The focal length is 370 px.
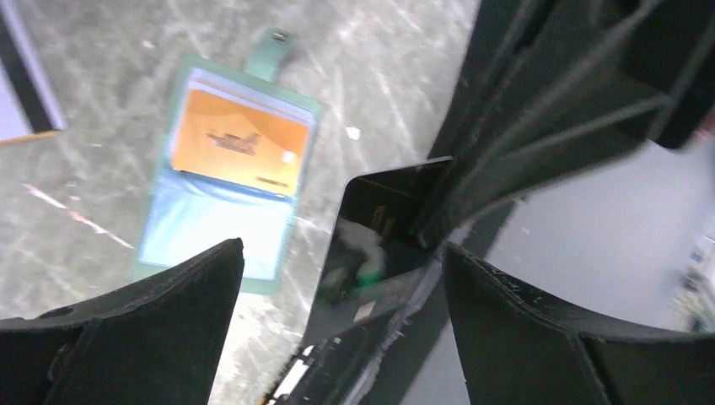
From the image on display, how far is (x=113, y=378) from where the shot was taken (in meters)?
0.07

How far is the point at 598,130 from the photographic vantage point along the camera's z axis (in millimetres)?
116

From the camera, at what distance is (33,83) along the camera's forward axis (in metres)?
0.22

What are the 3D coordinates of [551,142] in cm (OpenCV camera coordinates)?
(5.6, -1.8, 10.4)

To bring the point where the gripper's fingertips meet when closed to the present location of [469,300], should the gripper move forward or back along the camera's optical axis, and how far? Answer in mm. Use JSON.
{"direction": "back", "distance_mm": 36}

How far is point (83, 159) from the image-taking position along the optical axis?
0.23m

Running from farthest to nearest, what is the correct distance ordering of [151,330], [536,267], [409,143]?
[536,267]
[409,143]
[151,330]

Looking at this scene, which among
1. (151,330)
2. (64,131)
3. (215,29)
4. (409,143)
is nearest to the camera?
(151,330)

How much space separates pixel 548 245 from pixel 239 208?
1.160 ft

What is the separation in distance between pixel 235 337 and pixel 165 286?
21.0 centimetres

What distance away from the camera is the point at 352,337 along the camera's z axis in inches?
12.82

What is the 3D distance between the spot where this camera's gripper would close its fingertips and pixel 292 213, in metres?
0.15

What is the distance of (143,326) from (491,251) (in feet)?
1.19

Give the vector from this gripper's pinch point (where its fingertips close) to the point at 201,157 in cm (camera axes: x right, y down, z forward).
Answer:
(-9.9, -5.0, 9.7)

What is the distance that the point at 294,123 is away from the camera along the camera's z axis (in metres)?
0.27

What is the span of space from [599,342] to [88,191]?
0.28 meters

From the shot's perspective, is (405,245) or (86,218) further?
(86,218)

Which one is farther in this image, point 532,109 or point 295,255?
point 295,255

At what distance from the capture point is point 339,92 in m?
0.30

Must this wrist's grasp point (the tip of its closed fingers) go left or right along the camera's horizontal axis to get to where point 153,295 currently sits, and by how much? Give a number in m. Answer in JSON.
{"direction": "left", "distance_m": 0.043}

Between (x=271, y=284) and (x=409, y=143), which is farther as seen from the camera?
(x=409, y=143)

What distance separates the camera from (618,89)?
0.10 metres

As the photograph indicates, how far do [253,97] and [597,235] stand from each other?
1.494 ft

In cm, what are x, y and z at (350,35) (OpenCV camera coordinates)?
(-0.5, -14.2, 30.4)

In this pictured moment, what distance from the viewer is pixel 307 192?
29.8 centimetres

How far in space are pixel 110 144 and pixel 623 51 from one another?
27.3 cm

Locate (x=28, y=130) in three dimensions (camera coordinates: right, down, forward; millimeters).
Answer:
(-199, -45, 218)
